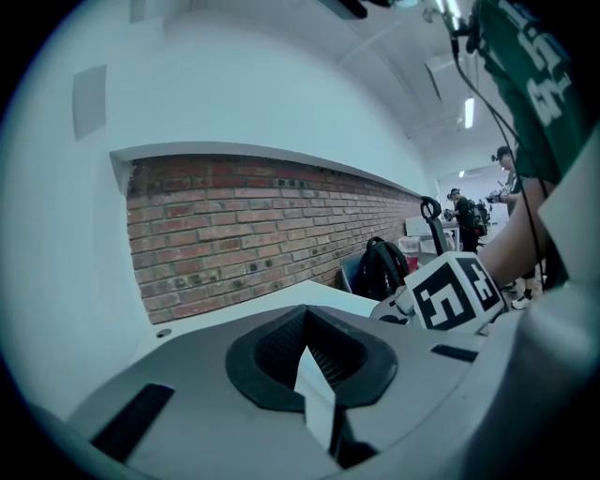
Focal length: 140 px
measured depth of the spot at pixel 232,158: 59.0 cm
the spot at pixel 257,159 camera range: 66.1 cm
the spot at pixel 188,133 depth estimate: 36.4 cm
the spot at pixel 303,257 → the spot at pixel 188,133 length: 77.3 cm
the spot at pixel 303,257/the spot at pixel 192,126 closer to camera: The spot at pixel 192,126
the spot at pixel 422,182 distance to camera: 233.4 cm
